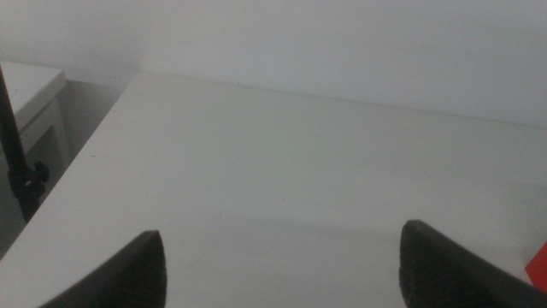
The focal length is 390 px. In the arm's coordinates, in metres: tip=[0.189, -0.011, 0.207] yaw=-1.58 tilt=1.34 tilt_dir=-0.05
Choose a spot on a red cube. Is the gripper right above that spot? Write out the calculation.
Red cube: pixel (539, 267)
Going straight down, the gripper lands: below the picture
Offset right in the picture ≈ 0.284 m
Offset up in the picture ≈ 0.164 m
Picture right, in the arm's axes = (cos(yaw), sin(yaw)) = (cos(-1.58), sin(-1.58)) = (-0.009, -1.000)
Picture up, in the arm's axes = (-sin(yaw), cos(yaw)) = (1.000, -0.009)
Move = offset right × picture right + offset up × picture up = 0.284 × (-0.009, -1.000) + 0.164 × (1.000, -0.009) = (0.161, -0.285) m
Goal = tip + move = (0.189, -0.011) + (0.161, -0.285) = (0.350, -0.296) m
Distance to move = √(0.161² + (-0.285)²) = 0.327 m
Lined up (within 0.02 m)? 0.327 ≥ 0.02, so no
